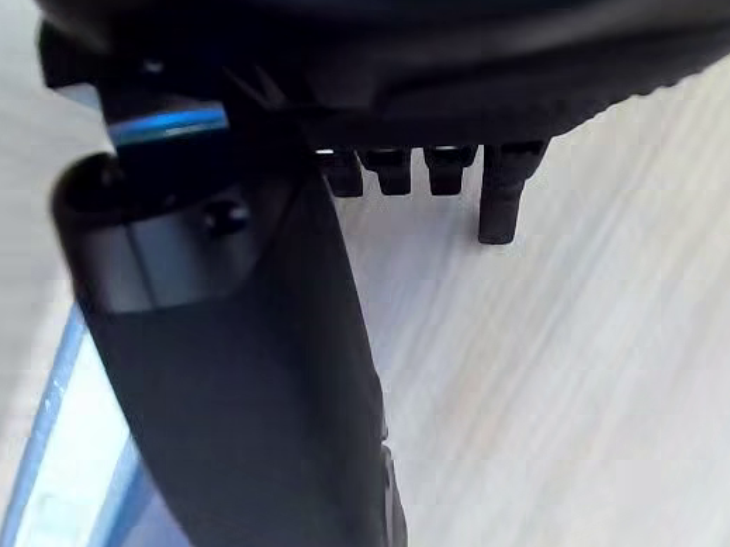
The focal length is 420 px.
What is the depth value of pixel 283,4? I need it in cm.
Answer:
Approx. 4.2 centimeters.
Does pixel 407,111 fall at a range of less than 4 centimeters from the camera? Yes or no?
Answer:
No.
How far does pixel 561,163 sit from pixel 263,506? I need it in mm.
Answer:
Approx. 156 millimeters.
